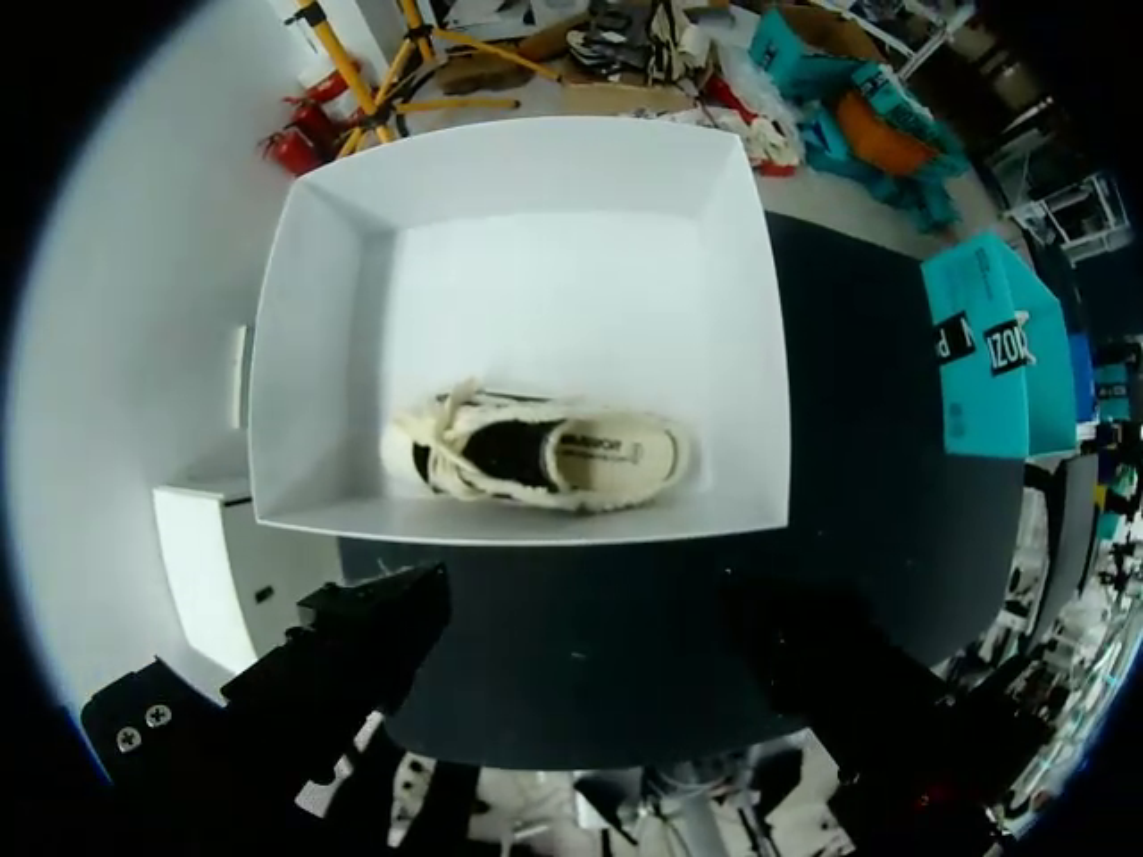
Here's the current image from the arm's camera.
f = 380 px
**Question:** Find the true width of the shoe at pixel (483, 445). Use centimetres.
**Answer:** 7.3

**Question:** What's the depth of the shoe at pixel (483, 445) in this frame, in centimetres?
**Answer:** 28.1

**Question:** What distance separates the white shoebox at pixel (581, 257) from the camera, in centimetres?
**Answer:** 34.1

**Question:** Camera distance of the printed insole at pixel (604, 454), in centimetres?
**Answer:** 31.9

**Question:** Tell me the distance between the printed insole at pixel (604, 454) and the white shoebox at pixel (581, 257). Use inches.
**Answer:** 7.6

